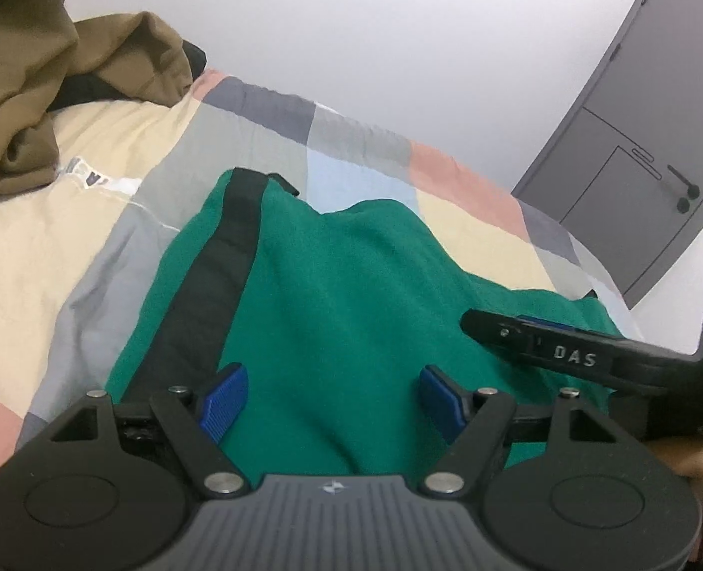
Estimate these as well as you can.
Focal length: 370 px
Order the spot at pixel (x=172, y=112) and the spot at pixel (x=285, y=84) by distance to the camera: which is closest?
the spot at pixel (x=172, y=112)
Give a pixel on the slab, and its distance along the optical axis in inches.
I can't spot any slab.
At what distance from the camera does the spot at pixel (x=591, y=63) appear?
52.0 in
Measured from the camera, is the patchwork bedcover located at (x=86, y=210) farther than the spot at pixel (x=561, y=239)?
no
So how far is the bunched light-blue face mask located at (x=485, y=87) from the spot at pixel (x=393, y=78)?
No bunched light-blue face mask in view, so I can't say.
